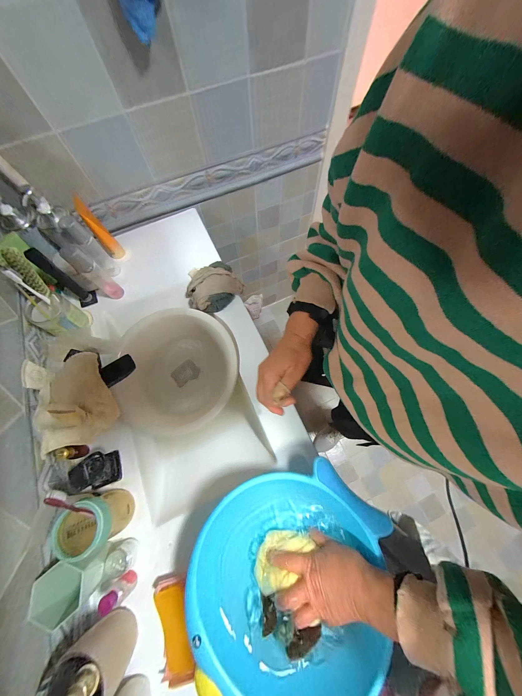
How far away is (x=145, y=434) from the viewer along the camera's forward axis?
50.4cm

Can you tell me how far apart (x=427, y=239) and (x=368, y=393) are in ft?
0.676

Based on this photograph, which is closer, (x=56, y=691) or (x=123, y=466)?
(x=56, y=691)

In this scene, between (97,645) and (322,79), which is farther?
(322,79)

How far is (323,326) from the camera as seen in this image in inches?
15.59

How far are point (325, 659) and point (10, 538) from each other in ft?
1.576

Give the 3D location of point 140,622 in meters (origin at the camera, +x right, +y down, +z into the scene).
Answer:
(-0.203, 0.462, 0.388)

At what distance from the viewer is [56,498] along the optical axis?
0.324 metres

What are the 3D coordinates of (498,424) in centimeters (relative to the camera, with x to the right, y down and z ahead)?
(18.9, 6.1, 18.3)

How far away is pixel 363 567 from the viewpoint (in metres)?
0.319

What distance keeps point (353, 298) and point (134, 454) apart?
1.706 feet

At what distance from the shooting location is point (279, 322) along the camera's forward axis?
4.816 ft

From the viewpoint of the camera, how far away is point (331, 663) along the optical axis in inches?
12.57

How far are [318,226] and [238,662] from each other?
2.091 feet

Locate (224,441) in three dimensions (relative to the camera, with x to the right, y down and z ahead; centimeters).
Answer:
(-8.2, 20.8, 51.1)

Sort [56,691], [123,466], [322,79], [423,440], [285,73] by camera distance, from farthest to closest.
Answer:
[322,79], [285,73], [123,466], [56,691], [423,440]

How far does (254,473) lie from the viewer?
466 millimetres

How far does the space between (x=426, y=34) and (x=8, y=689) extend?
0.732m

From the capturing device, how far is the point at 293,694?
0.299m

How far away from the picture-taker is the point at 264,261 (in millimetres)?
1134

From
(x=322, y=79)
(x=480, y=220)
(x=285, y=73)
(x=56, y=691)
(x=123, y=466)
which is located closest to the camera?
(x=480, y=220)

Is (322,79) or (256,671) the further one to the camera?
(322,79)

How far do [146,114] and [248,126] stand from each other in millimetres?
298
